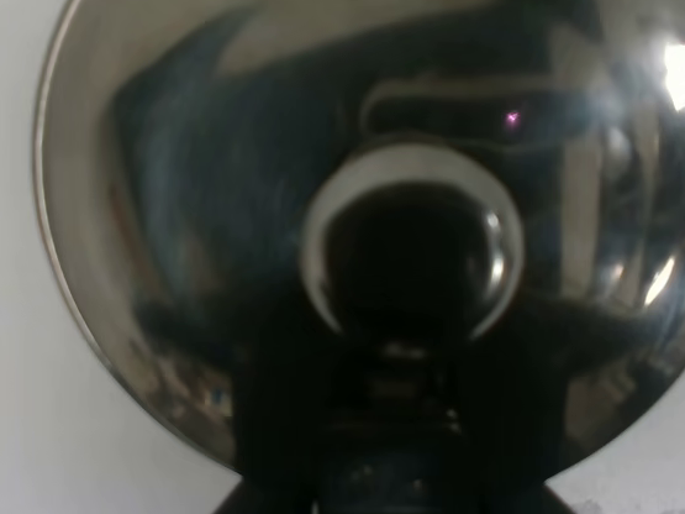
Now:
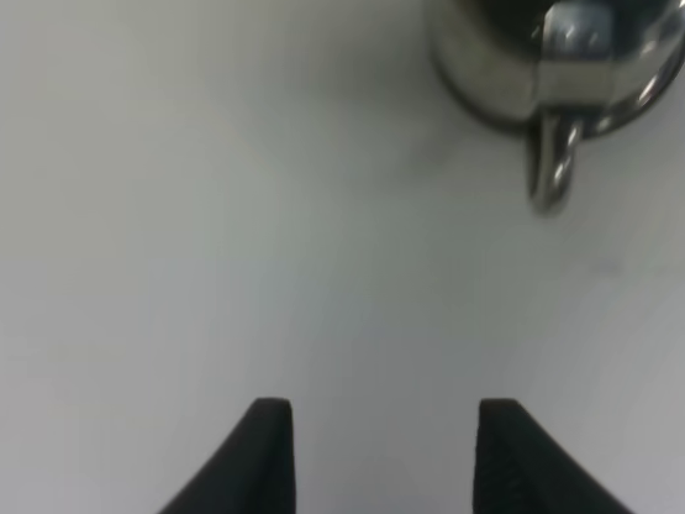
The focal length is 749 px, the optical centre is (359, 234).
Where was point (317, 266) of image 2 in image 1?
out of view
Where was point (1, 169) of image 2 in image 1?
out of view
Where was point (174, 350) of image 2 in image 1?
out of view
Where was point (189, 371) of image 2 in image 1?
out of view
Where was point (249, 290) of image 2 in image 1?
out of view
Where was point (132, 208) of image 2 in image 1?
out of view
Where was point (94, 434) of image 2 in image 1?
out of view
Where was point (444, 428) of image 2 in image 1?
out of view
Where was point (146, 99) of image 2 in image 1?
out of view
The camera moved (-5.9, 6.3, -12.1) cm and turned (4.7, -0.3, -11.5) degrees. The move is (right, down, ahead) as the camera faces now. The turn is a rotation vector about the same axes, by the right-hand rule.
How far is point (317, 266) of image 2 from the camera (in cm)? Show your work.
Match in image 1: out of view, so can't triangulate
Depth by eye ≈ 23.7 cm
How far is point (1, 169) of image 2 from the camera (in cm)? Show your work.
Match in image 1: out of view, so can't triangulate
Depth by eye ≈ 25.6 cm
